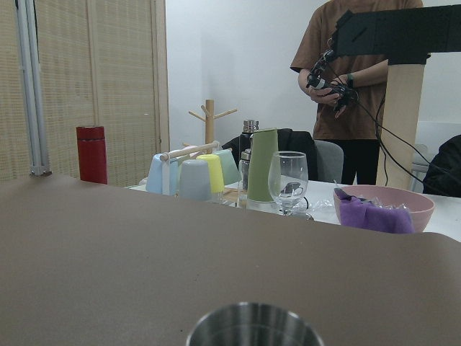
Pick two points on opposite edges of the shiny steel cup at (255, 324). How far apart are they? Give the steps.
Real size ≈ 9.9 cm
Endpoints: (197, 324), (307, 324)
Size in pixels = 307 - 197 = 110 px
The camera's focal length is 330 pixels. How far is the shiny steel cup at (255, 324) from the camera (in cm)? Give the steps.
Depth = focal length × real size / size in pixels = 330 × 9.9 / 110 = 29.7 cm
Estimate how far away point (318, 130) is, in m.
1.609
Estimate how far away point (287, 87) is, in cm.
245.7
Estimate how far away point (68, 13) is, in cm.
139.4
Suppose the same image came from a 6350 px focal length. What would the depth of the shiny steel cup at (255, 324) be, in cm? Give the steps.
Depth = focal length × real size / size in pixels = 6350 × 9.9 / 110 = 571.5 cm
